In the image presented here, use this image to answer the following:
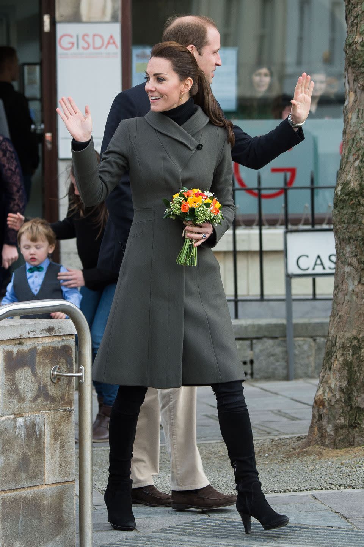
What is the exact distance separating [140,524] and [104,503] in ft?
1.97

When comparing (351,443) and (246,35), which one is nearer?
(351,443)

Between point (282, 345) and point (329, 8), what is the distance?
17.2 ft

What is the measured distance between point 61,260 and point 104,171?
9733 millimetres

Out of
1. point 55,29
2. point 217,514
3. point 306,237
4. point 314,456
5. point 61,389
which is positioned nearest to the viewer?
point 61,389

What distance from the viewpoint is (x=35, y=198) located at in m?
17.9

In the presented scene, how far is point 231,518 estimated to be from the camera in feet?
22.7

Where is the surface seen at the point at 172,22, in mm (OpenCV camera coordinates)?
(-42, -1083, 7613)

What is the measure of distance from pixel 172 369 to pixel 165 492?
1758mm

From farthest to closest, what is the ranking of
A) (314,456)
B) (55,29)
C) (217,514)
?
(55,29) > (314,456) > (217,514)

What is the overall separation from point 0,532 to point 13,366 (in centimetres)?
53

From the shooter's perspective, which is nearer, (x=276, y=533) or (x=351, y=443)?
(x=276, y=533)

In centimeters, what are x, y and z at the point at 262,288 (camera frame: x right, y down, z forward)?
(66, 12, 1452)

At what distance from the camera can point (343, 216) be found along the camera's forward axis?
29.2 ft

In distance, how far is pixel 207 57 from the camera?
24.0 ft

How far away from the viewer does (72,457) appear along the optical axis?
604 cm

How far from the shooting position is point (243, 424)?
6.42 m

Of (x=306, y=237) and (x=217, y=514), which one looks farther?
(x=306, y=237)

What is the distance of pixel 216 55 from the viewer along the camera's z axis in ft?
24.2

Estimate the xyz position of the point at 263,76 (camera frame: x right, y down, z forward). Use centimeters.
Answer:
(83, -199, 1792)

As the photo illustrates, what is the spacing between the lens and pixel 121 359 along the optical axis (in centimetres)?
652

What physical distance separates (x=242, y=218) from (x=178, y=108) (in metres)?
10.7

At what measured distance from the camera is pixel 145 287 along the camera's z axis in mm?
6586
